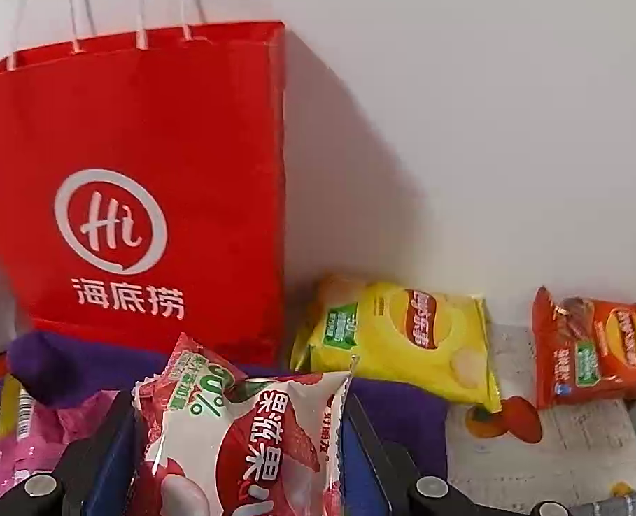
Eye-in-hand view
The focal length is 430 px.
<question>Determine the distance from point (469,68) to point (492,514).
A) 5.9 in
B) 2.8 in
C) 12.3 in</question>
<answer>C)</answer>
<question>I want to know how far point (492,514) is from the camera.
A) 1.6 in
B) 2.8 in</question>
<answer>B)</answer>
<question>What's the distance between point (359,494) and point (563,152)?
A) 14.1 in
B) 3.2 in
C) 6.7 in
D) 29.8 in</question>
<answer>A)</answer>
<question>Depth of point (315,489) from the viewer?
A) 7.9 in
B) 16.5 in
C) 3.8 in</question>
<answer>C)</answer>
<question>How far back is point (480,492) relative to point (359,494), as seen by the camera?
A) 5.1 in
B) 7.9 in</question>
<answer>B)</answer>
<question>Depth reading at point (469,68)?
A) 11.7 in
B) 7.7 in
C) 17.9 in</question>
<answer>A)</answer>
